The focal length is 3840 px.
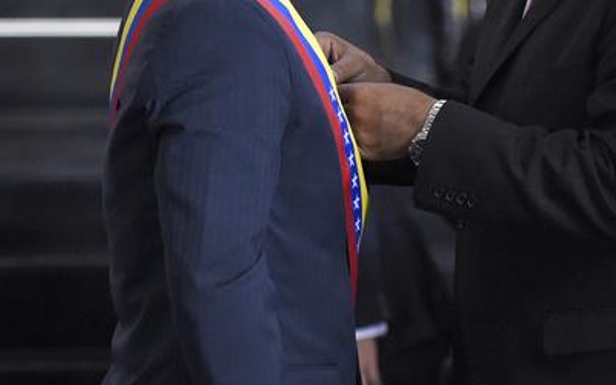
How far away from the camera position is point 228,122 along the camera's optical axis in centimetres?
399

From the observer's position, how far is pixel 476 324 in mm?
4747

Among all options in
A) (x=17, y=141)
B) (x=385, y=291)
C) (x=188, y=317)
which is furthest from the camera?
(x=17, y=141)

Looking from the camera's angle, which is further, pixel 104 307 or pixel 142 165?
pixel 104 307

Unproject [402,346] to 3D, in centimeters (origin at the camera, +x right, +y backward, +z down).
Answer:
(17, -694, 28)

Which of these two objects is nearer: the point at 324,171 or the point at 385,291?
the point at 324,171

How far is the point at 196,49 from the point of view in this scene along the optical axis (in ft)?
13.2

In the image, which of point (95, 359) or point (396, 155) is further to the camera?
point (95, 359)

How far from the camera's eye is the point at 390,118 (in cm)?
446

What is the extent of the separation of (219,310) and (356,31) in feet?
37.6

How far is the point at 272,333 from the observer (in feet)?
13.4

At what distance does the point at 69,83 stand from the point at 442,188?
28.3 ft

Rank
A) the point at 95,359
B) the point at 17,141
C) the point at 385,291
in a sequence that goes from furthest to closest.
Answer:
the point at 17,141, the point at 95,359, the point at 385,291

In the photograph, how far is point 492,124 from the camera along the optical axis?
440 cm

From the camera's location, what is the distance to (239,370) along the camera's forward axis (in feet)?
13.2

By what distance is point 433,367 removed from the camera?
7017 millimetres

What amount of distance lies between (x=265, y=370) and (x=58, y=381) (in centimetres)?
446

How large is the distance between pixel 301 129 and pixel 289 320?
0.70 feet

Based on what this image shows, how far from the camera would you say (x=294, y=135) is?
13.7ft

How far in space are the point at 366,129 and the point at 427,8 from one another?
31.9ft

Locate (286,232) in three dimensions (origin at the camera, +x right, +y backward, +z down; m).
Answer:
(-0.02, -4.21, 0.04)

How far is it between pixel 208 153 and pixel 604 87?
0.59m

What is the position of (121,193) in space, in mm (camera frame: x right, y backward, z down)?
(-206, -4259, 1)
